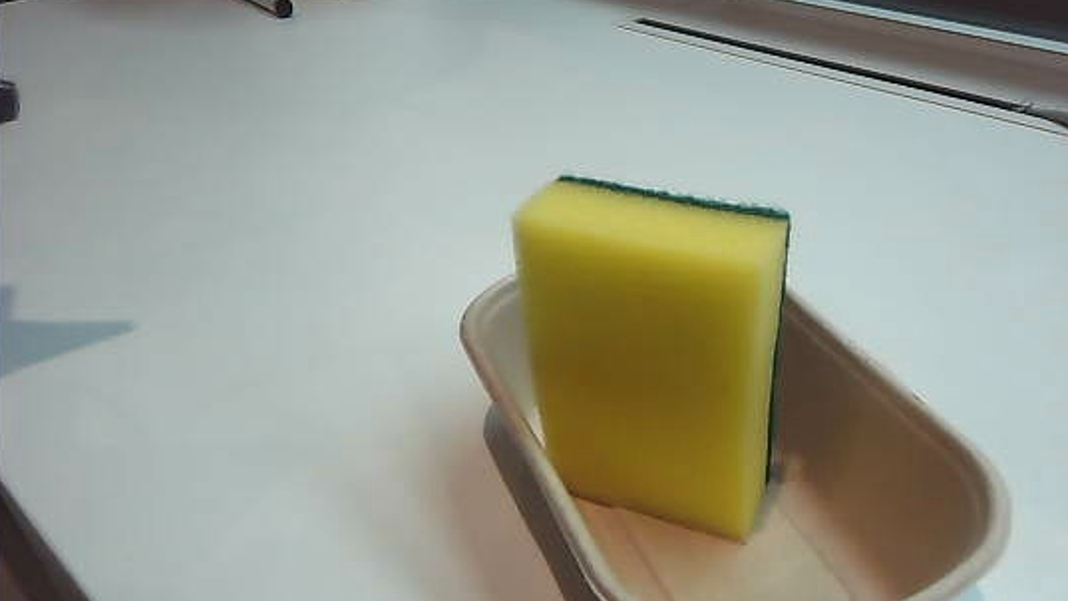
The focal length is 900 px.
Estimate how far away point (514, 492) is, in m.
0.309
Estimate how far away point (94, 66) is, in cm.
70.4
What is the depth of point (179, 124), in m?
0.599
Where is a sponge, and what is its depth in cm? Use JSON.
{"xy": [651, 287], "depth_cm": 23.6}
